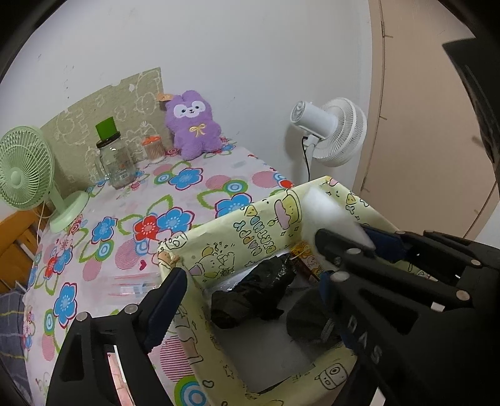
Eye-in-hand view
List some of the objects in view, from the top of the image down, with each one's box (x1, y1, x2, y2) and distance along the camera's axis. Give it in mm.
purple plush toy: [165, 90, 222, 161]; 441 mm
white fan: [290, 98, 367, 167]; 585 mm
glass mason jar: [96, 132, 136, 189]; 375 mm
cotton swab container: [142, 135, 165, 164]; 458 mm
black plastic bag: [211, 254, 296, 329]; 171 mm
clear plastic package: [107, 272, 162, 303]; 222 mm

